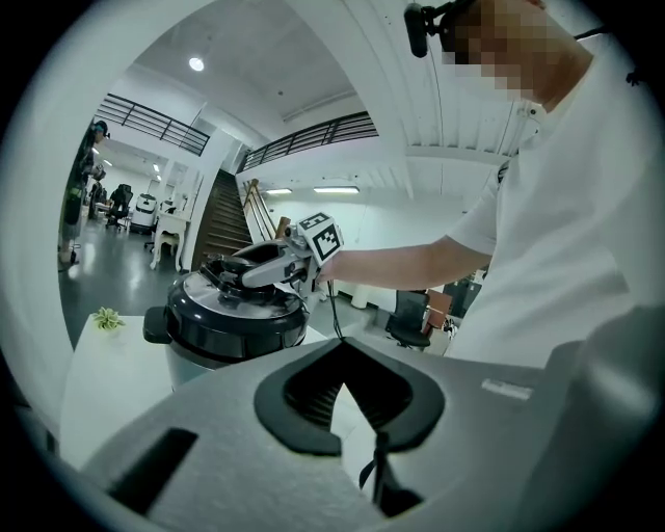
Q1. is the surface at (268, 274) closer than 0.4 m to the camera
(yes/no)
A1. Yes

Q2. What's the range from the camera to the surface at (429, 161)? Use m. Roughly is fine.
A2. About 1.9 m

Q3. Need to know the nearer one: the surface at (455, 206) or the surface at (321, 194).
A3. The surface at (455, 206)

Q4. I'd like the distance from the camera to the surface at (277, 205). Use m. Roughly is fine.
A4. About 5.0 m

Q5. Compute the depth of the surface at (382, 315) in camera coordinates. Use m. Roughly is fine.
A5. About 2.9 m

Q6. What's the camera's distance to the surface at (443, 222)? Use m. Roughly is fine.
A6. About 2.6 m

Q7. What is the Euclidean distance between the surface at (382, 315) and the surface at (443, 222)? Use m. Roughly is fine.
A7. About 2.1 m

Q8. What is the distance between the surface at (268, 274) and the surface at (321, 194), measured point to point? Use m. Roughly is fine.
A8. About 4.4 m

